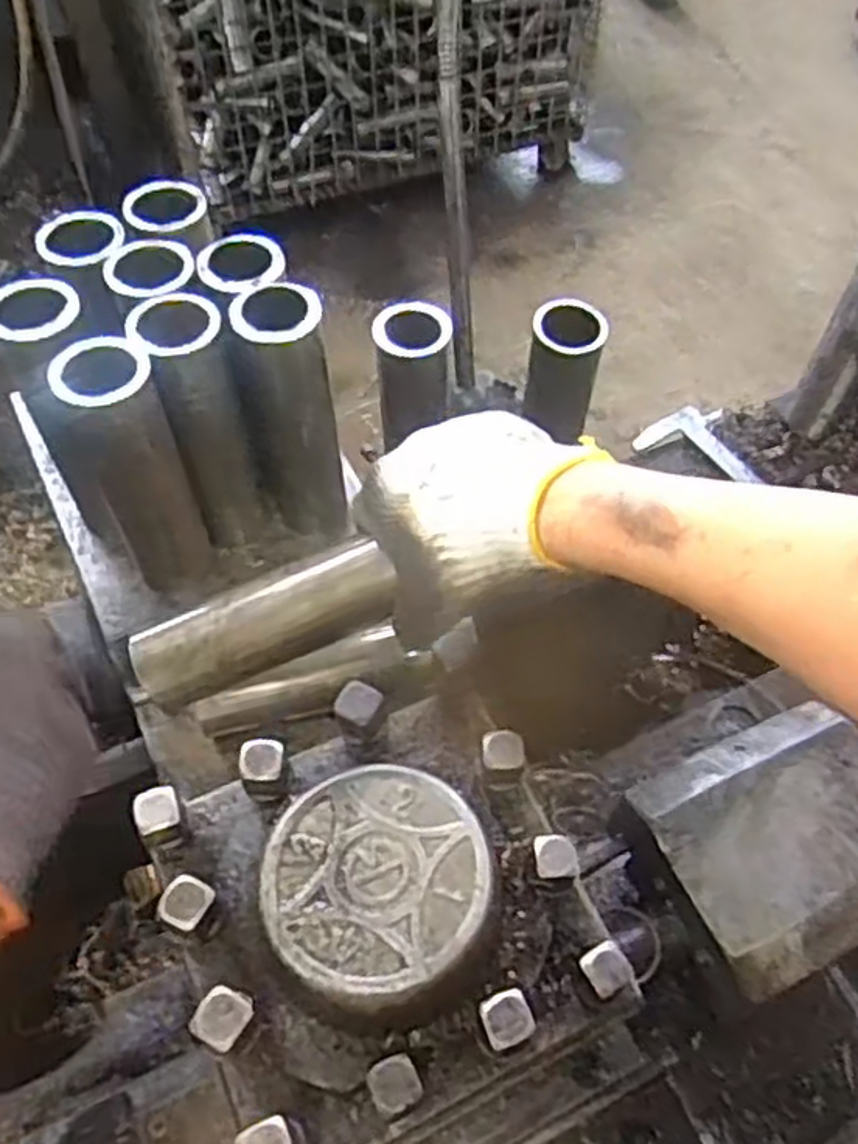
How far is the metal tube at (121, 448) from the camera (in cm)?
52.6
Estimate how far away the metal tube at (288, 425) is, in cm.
55.9
